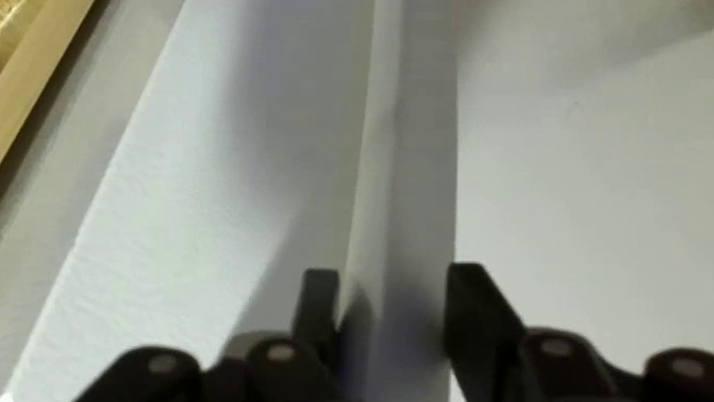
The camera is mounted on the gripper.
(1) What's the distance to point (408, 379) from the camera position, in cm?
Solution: around 15.7 cm
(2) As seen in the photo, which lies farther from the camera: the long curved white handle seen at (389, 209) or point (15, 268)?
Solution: point (15, 268)
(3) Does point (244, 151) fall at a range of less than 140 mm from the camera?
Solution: nope
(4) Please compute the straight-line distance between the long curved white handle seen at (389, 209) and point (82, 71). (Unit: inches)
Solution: around 7.2 in
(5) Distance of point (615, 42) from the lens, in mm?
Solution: around 627 mm
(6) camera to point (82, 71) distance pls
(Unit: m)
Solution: around 0.306 m
